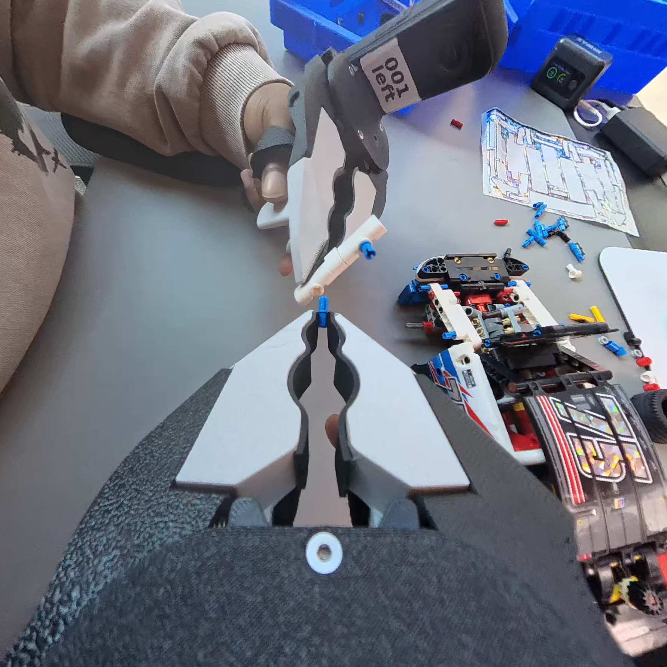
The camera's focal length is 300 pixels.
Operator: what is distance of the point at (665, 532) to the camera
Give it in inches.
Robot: 6.6 in.
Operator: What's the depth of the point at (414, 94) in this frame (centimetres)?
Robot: 20.8 cm.
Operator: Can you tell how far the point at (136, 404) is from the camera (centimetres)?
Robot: 19.8 cm.
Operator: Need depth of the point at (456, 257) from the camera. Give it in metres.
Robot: 0.261 m.
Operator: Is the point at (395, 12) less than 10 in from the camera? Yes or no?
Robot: No.
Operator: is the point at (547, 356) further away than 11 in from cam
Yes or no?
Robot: No.
